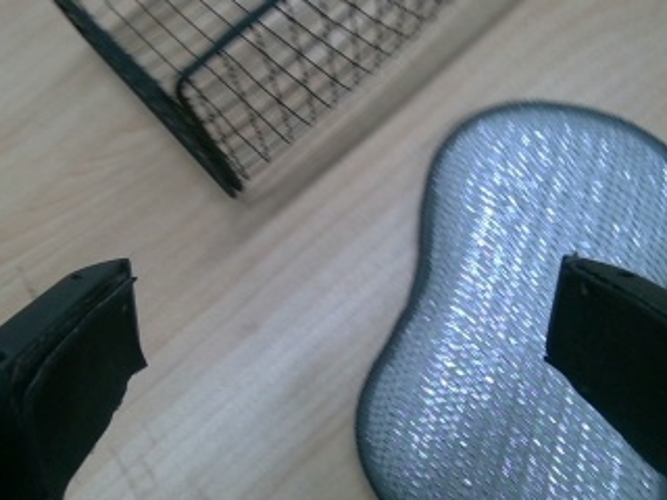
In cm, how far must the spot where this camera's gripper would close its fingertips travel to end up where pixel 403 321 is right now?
7.9

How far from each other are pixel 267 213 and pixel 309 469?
10.8 centimetres

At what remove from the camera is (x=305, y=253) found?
198mm

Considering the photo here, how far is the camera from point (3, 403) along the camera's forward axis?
0.053m

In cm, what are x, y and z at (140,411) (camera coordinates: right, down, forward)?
(-8.2, 6.8, 18.4)

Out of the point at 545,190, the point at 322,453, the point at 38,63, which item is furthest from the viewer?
the point at 38,63

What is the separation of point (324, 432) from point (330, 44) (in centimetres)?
17.8

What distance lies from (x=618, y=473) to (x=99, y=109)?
0.279 meters

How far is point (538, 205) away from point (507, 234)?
0.058 feet

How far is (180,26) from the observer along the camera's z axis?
240 millimetres

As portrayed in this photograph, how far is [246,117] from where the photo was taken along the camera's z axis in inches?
8.54

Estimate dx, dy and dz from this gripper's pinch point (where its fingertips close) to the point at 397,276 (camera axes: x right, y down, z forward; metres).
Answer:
(0.026, 0.003, 0.078)

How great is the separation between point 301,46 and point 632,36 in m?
0.151

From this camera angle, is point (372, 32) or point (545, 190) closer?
point (545, 190)

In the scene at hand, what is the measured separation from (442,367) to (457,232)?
0.055 metres

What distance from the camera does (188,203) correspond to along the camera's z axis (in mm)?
211

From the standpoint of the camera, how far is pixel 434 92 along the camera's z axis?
0.707 ft

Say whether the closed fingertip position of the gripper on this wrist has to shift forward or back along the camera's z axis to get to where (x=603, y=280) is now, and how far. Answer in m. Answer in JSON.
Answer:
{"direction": "back", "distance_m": 0.030}

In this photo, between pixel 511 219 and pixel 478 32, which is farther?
pixel 478 32

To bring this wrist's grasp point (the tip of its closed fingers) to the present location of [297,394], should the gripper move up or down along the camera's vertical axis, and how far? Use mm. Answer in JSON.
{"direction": "down", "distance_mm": 51}

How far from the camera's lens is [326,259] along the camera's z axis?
0.645 ft

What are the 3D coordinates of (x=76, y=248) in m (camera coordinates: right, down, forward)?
(-0.125, -0.001, 0.209)

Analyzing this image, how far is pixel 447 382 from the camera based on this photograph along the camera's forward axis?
0.577ft

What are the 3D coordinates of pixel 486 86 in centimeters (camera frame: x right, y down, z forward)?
(7.0, -7.5, 21.4)

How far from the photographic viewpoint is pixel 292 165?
21.1cm

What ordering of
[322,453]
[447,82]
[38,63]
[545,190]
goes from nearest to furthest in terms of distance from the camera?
[322,453] → [545,190] → [447,82] → [38,63]

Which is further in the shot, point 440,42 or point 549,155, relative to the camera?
point 440,42
